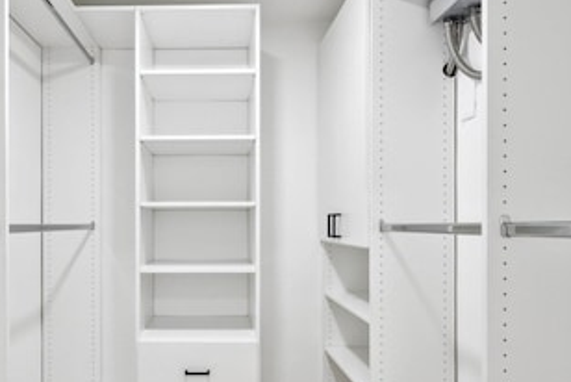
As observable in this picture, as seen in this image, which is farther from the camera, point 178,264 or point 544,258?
point 178,264

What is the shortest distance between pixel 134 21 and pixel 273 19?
0.70 metres

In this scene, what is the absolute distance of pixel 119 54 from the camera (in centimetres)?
259

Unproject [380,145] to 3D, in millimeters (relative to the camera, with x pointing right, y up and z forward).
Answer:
(294, 143, 1933)

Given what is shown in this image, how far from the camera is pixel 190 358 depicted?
2.14 metres

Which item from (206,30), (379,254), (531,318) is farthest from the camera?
(206,30)

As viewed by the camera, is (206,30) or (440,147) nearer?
(440,147)

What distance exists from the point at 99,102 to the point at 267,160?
2.66 ft

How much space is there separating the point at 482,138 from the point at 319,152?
1.60m

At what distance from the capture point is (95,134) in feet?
8.31

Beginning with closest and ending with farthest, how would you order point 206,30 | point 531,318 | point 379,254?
point 531,318
point 379,254
point 206,30

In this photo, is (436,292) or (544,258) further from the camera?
(436,292)

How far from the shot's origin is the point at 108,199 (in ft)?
8.46

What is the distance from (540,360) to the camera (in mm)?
1079

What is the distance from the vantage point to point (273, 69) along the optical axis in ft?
8.95

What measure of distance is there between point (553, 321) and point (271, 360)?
1.75 m

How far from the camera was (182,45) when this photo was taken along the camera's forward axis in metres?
2.57

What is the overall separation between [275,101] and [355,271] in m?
0.85

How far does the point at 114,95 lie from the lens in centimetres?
258

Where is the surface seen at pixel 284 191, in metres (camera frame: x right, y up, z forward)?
(-0.02, -0.01, 2.72)

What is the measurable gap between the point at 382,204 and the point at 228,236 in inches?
36.8

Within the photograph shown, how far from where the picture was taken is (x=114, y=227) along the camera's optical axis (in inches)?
101

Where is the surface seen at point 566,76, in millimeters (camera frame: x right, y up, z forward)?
(479, 197, 1101)
